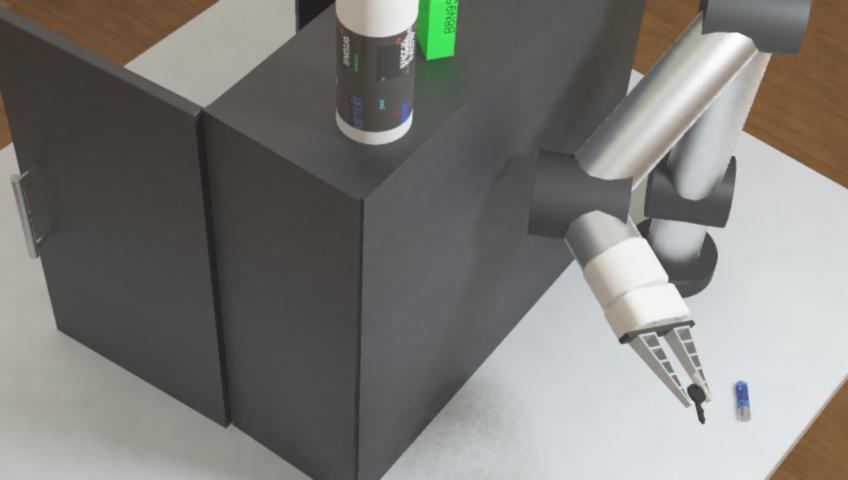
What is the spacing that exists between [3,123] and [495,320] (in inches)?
61.82

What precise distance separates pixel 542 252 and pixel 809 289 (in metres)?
0.369

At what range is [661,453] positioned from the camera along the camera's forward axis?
1.698 meters

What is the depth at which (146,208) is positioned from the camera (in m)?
1.461

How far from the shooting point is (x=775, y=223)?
76.28 inches

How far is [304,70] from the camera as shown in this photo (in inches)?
53.21

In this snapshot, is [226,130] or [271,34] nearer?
[226,130]

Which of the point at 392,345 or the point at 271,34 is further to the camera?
the point at 271,34

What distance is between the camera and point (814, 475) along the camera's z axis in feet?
8.215

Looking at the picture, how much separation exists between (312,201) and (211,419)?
48.9 cm

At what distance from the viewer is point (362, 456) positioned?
156.9cm

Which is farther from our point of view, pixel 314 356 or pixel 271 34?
pixel 271 34

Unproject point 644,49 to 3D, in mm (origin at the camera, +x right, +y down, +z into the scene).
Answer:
(476, -411, 3184)

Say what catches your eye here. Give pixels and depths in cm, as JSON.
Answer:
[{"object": "battery", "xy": [743, 401], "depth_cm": 173.3}]

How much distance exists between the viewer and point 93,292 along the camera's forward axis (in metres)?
1.649

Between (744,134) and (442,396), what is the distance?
2.079 feet

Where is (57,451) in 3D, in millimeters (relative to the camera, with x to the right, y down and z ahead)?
(-413, 238, 1663)

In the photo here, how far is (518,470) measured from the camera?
5.495 feet
